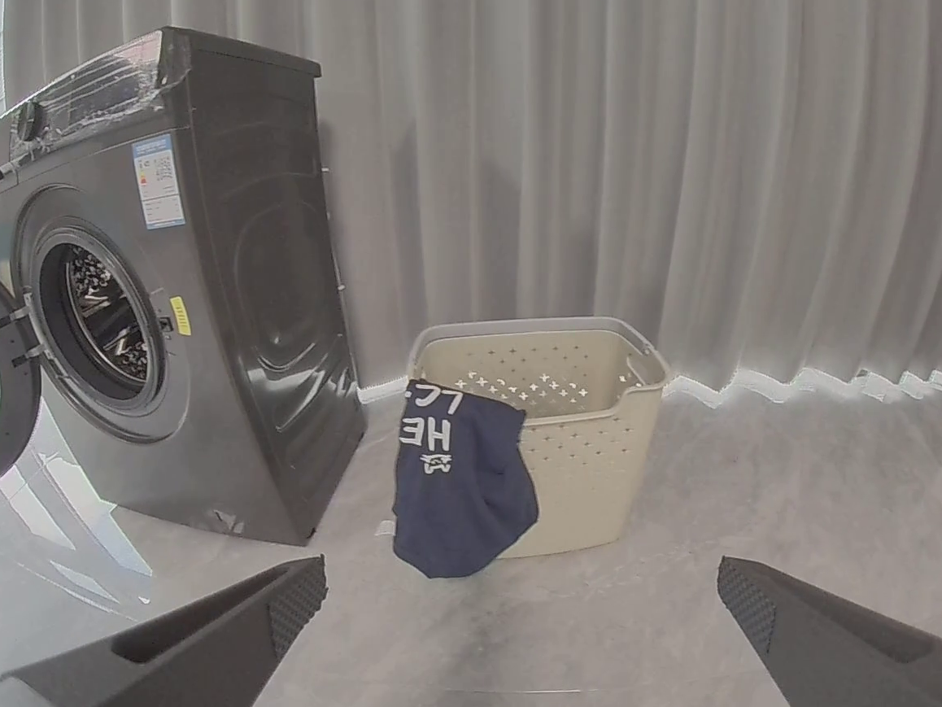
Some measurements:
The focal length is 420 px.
the navy garment camera distance (millimetres) = 519
the navy garment - width (millimetres) = 184
sensor-to-basket distance (millimetres) = 819
